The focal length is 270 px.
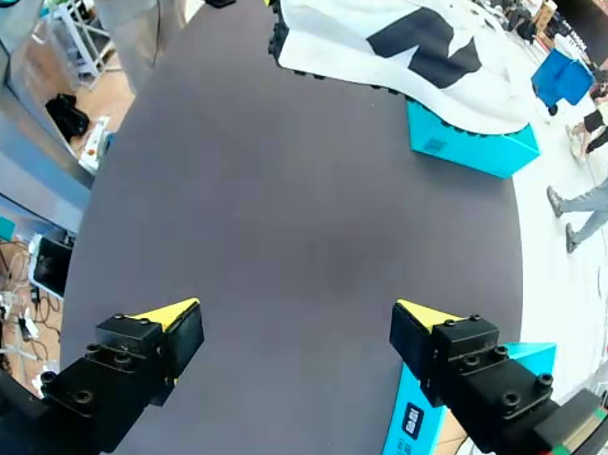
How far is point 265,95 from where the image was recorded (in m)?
0.519

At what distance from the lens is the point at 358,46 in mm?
172

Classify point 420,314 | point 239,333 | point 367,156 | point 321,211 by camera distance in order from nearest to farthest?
point 420,314, point 239,333, point 321,211, point 367,156

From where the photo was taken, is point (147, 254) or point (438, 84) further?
point (147, 254)

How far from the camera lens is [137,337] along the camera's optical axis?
0.212 feet

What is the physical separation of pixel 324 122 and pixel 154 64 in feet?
2.488

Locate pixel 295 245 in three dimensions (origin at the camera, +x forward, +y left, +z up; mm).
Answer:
(441, 15, -29)

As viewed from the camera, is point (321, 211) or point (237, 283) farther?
point (321, 211)

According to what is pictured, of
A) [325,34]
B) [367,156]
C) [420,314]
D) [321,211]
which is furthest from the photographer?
[367,156]

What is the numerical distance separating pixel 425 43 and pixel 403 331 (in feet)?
0.646

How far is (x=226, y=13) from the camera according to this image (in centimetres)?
60.3

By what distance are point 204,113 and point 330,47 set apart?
1.302 ft

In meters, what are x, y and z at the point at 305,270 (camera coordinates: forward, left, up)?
(0.432, -0.002, -0.070)

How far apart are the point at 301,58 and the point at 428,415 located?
1.503 ft

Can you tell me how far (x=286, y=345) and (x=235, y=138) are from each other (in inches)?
15.07

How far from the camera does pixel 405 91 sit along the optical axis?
0.198 m

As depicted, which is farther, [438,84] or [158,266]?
[158,266]

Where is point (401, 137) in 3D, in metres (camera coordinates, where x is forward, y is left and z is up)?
(0.529, -0.213, 0.192)

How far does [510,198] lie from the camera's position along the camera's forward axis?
20.90 inches

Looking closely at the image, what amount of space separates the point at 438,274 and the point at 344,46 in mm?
428

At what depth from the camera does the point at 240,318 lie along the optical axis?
399mm

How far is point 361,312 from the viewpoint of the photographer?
16.66 inches

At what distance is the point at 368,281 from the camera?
1.440 feet
